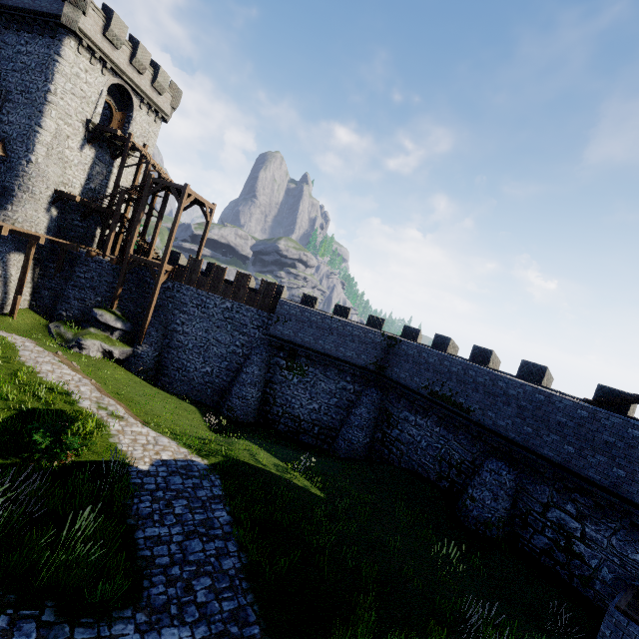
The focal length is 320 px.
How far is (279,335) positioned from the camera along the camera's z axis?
22.2 meters

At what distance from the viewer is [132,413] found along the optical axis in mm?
15102

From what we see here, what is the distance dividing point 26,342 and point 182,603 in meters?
17.7

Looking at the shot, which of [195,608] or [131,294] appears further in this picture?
[131,294]

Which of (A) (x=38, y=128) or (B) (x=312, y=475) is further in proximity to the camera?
(A) (x=38, y=128)

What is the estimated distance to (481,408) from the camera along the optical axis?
1547 centimetres

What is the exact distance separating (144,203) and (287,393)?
1728 cm

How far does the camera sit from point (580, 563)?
39.2 feet

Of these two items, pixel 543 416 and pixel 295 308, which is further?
pixel 295 308

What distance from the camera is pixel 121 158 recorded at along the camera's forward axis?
26.0 meters

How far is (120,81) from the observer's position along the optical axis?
1025 inches

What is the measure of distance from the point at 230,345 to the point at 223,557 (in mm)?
16151

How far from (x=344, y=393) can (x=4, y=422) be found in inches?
657

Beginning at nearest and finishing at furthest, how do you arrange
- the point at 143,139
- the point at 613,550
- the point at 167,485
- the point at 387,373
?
the point at 167,485 < the point at 613,550 < the point at 387,373 < the point at 143,139

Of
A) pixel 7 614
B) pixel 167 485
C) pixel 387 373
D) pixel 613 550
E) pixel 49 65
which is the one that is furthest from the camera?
pixel 49 65

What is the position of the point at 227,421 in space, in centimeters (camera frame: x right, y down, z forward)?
(-601, 666, 2080)

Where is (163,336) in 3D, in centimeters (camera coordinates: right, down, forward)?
(-1179, 132, 2411)

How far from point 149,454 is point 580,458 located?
1616 centimetres

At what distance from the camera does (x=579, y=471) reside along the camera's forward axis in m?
12.1

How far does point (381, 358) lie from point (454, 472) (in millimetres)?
7554

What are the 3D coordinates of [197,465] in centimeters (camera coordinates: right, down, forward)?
(-454, 543, 1187)

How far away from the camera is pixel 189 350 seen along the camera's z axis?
78.5 feet

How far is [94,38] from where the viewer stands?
2288 centimetres
